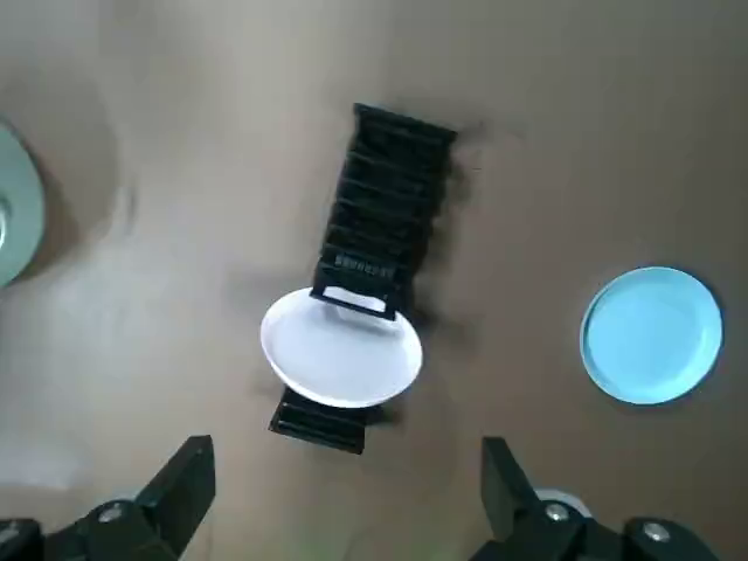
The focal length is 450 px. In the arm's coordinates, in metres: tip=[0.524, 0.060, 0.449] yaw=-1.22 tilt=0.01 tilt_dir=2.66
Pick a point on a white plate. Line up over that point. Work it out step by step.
White plate: at (341, 357)
Spot straight below the gripper: (372, 285)
Offset right in the picture ≈ -0.035 m
Offset up in the picture ≈ -0.076 m
Picture right, in the arm's axes = (cos(yaw), sin(yaw)) = (cos(-1.22), sin(-1.22)) = (0.344, -0.939)
Picture up, in the arm's axes = (-sin(yaw), cos(yaw)) = (0.939, 0.344)
Move = offset right × picture right + offset up × picture up = -0.035 × (0.344, -0.939) + (-0.076) × (0.939, 0.344) = (-0.083, 0.007) m
Target = tip + move = (0.524, 0.060) + (-0.083, 0.007) = (0.441, 0.067) m
Length of the move = √((-0.083)² + 0.007²) = 0.083 m
Lined up before moving (within 0.02 m)? 0.083 ≥ 0.02, so no
